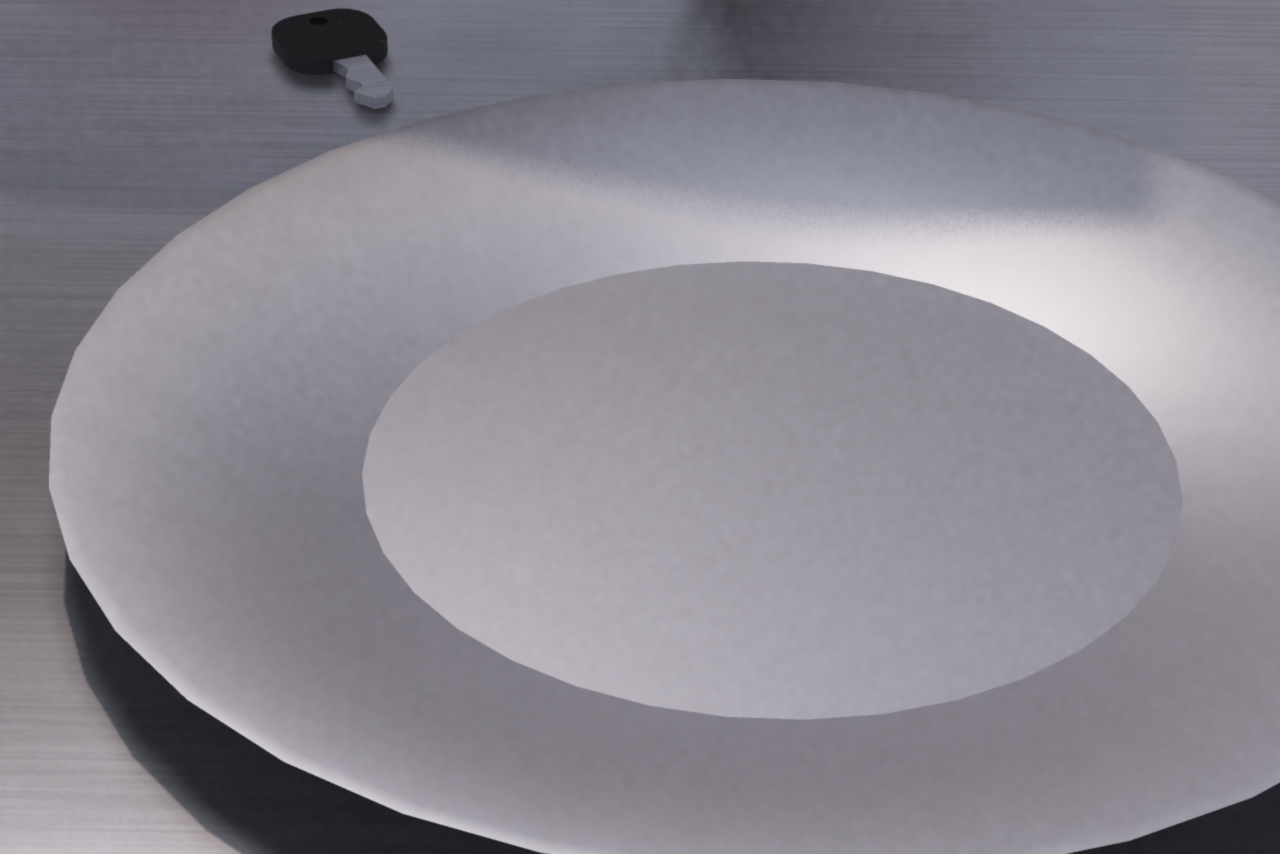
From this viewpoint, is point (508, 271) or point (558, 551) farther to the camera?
point (508, 271)

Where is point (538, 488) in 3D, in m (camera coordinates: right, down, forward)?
(-0.017, 0.011, 0.564)

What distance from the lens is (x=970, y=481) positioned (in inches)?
22.34

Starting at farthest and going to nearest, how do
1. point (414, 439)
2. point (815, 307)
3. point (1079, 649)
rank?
point (815, 307)
point (414, 439)
point (1079, 649)

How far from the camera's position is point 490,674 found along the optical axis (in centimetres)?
51.6

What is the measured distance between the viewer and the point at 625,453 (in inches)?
22.59

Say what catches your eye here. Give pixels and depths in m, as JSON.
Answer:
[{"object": "plate", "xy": [711, 473], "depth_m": 0.569}]

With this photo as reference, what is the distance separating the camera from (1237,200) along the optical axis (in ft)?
2.058

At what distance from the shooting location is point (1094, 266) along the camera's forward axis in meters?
0.619

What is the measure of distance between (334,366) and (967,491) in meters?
0.116

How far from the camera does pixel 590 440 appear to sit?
577 millimetres

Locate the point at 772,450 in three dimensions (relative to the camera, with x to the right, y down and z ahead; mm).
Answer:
(23, 4, 575)

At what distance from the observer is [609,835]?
47.0 cm

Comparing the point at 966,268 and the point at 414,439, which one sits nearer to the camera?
the point at 414,439

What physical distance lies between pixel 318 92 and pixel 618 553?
0.185 metres

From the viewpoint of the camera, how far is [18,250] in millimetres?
639

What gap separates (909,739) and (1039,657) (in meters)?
0.035

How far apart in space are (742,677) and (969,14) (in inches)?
10.01
